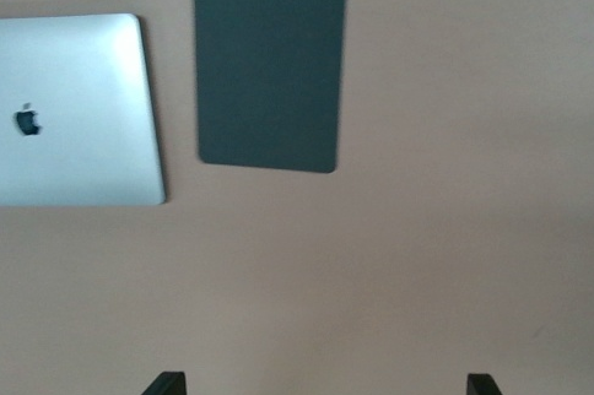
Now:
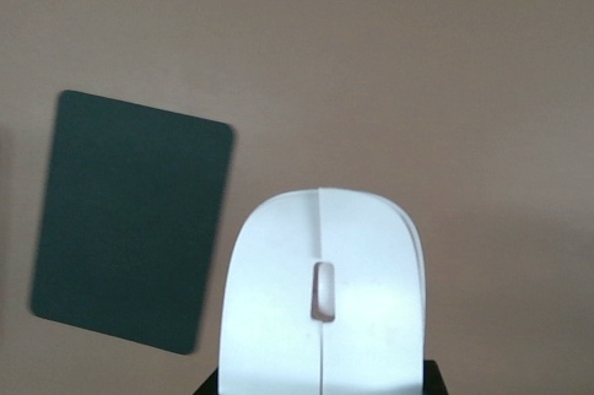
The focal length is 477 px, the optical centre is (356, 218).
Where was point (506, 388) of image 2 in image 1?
[583, 157]
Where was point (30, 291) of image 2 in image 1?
[197, 143]
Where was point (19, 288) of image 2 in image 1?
[188, 142]
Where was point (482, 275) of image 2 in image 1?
[559, 68]
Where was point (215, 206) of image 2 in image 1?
[337, 46]
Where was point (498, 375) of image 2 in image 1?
[576, 148]
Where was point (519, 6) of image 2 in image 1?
out of view
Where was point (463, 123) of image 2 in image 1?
out of view
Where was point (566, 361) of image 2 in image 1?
out of view
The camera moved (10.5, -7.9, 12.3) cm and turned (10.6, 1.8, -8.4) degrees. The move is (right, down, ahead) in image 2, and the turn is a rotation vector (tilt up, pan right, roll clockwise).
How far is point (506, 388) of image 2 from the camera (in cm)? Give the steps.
Same point in image 1: (583, 157)
Lens distortion: small
Corrected for the turn = (583, 157) rotated by (-10.6, -1.8, 8.4) degrees = (565, 278)
Parallax in y = 278 - 388 = -110 px
Pixels from centre = 278 - 218 = 60 px
Depth = (focal length · move down - pixels from centre · move ahead) / parallax = (477 · (-7.9) - 60 · 12.3) / (-110) = (-3768.3 - 738) / (-110) = -4506.3 / (-110) = 41.0 cm
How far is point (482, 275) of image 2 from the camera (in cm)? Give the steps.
Same point in image 1: (559, 68)
Lens distortion: small
Corrected for the turn = (559, 68) rotated by (-10.6, -1.8, 8.4) degrees = (548, 190)
Parallax in y = 190 - 275 = -85 px
Pixels from centre = 190 - 218 = -28 px
Depth = (focal length · move down - pixels from centre · move ahead) / parallax = (477 · (-7.9) - (-28) · 12.3) / (-85) = (-3768.3 - (-344.4)) / (-85) = -3423.9 / (-85) = 40.3 cm
